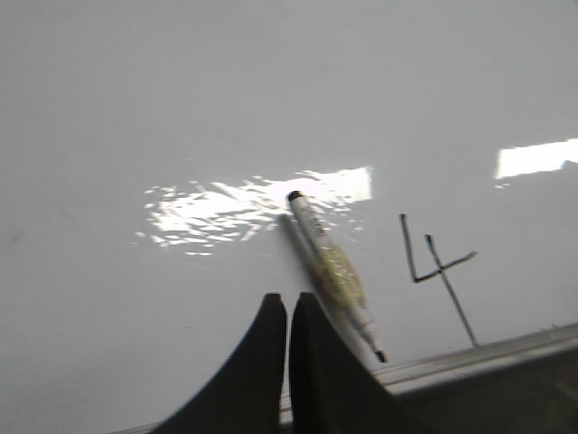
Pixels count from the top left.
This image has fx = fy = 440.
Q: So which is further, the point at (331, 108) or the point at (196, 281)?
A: The point at (331, 108) sits farther back.
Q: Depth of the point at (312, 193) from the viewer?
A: It's roughly 35.9 cm from the lens.
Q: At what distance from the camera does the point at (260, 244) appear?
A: I'd say 32.9 cm.
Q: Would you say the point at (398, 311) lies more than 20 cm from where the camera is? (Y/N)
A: Y
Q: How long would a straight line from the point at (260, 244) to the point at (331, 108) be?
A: They're about 14.9 cm apart.
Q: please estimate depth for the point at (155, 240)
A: Somewhere near 31.2 cm.
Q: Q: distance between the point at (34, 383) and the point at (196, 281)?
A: Somewhere around 10.8 cm.
